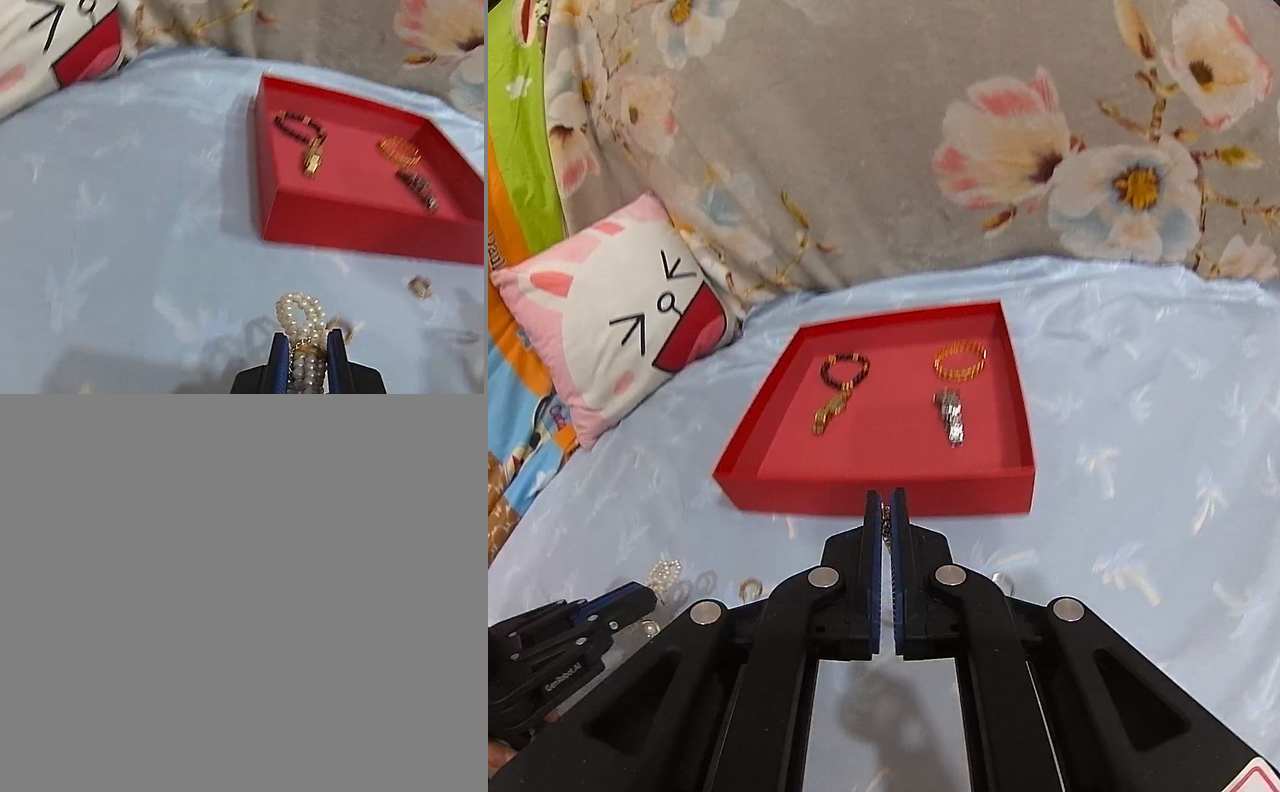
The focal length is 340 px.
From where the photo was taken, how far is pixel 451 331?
193 mm

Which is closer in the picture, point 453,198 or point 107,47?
point 453,198

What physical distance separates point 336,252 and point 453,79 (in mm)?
462

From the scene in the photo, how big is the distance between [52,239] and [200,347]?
0.413 feet

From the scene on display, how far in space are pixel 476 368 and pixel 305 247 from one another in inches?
6.03

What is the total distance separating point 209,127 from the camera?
14.25 inches

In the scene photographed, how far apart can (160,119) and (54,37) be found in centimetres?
19.4

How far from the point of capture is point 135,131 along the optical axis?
331mm

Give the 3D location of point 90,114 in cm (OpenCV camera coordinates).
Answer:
(-17.4, -9.7, 35.3)

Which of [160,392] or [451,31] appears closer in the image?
[160,392]

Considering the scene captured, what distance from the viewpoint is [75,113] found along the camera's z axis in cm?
35.3

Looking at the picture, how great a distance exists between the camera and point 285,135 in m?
0.376

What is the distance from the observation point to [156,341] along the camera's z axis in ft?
0.534

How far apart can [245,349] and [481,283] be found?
0.224 m

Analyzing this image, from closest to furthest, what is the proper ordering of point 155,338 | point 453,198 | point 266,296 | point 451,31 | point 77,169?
point 155,338 < point 266,296 < point 77,169 < point 453,198 < point 451,31

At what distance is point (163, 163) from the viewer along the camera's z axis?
29.4 centimetres

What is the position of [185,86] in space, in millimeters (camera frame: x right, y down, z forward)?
(-75, -143, 418)

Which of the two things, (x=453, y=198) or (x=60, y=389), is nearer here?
(x=60, y=389)

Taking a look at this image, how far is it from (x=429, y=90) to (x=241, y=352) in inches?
21.94

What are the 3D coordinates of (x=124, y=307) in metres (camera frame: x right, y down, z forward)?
(-0.068, 0.058, 0.176)

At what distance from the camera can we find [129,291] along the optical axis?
18.5 cm

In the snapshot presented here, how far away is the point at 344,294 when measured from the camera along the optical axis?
0.209 metres

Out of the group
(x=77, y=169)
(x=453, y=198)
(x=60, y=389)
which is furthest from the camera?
(x=453, y=198)
